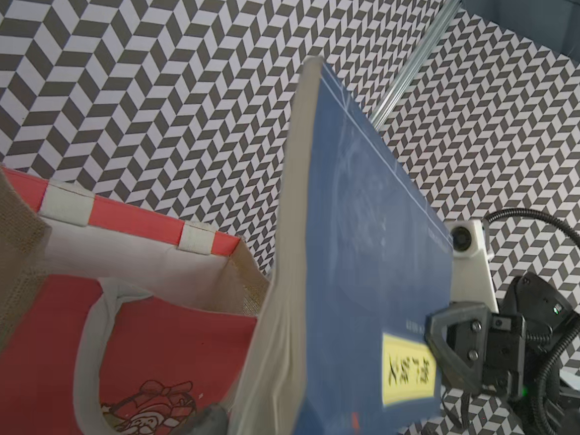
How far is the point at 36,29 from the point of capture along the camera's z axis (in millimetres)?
442

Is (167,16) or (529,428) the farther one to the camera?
(167,16)

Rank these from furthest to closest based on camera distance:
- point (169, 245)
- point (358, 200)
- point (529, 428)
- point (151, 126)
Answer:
point (151, 126) > point (169, 245) > point (529, 428) > point (358, 200)

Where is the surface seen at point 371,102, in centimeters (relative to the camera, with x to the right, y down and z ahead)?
(23.7, -30.6, 92.7)

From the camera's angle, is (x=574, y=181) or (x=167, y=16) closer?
(x=167, y=16)

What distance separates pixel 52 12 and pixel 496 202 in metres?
0.83

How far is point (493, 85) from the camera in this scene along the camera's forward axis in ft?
2.54

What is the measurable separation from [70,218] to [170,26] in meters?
0.29

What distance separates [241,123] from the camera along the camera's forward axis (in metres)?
0.68

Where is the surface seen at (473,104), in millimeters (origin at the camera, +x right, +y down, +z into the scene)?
(473, -274, 790)

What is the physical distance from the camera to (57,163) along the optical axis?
1.736 feet

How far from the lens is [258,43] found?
614 millimetres

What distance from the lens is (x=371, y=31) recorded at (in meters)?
0.78

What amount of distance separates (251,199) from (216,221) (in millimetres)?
92

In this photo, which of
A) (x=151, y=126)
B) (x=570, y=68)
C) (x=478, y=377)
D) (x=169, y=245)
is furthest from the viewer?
(x=570, y=68)

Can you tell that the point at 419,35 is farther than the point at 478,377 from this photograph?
Yes

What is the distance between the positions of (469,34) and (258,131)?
61.5 centimetres

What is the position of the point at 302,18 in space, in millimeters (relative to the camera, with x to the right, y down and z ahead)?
(29, -348, 641)

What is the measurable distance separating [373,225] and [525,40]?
921 millimetres

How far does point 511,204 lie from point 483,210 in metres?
0.06

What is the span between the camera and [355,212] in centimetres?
13.8

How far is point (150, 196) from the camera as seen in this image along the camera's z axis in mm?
644

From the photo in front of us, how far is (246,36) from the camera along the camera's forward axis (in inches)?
23.36
